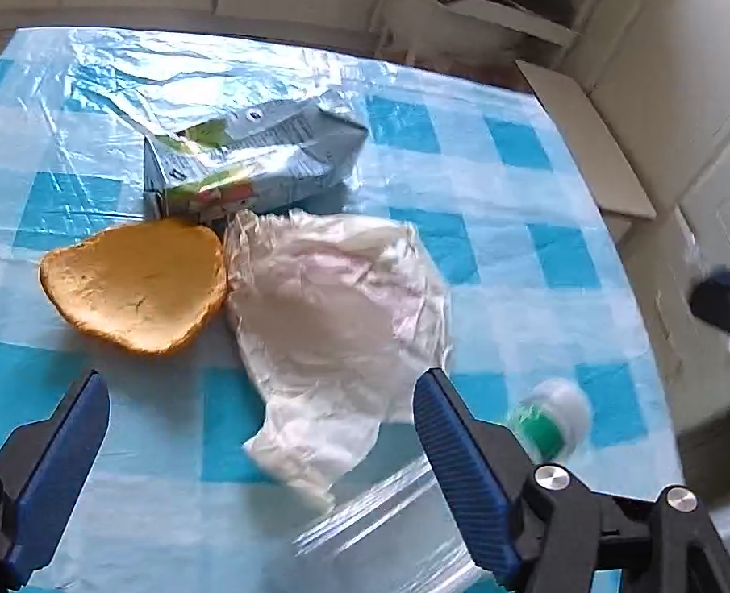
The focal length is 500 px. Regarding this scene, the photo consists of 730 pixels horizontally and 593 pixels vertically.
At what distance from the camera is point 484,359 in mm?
277

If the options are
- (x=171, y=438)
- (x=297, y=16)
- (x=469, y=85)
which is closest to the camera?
(x=171, y=438)

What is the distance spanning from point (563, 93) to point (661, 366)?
53.0 centimetres

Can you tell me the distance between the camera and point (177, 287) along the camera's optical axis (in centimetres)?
21.3

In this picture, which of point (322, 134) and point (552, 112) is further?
point (552, 112)

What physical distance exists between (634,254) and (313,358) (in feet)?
2.626

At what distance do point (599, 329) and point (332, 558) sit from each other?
229 millimetres

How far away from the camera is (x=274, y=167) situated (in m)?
0.251

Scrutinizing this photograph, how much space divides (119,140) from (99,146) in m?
0.014

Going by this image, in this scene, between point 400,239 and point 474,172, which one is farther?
point 474,172

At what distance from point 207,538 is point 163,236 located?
14.1cm

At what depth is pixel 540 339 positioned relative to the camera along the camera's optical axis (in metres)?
0.298

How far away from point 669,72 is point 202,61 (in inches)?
31.30

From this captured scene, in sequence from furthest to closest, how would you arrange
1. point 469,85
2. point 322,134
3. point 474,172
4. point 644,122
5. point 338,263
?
point 644,122
point 469,85
point 474,172
point 322,134
point 338,263

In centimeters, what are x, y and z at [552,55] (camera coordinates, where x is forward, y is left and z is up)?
(95.7, -44.2, 50.7)

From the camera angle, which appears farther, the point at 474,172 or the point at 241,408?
the point at 474,172

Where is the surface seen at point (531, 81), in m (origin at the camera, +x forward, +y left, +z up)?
(0.836, -0.328, 0.385)

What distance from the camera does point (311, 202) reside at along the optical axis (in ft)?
0.962

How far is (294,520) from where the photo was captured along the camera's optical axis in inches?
7.87

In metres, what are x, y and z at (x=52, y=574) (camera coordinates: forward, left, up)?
(0.149, 0.117, -0.119)

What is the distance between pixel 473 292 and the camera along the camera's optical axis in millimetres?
300

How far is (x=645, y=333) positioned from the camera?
333 mm

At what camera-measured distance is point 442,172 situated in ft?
1.140
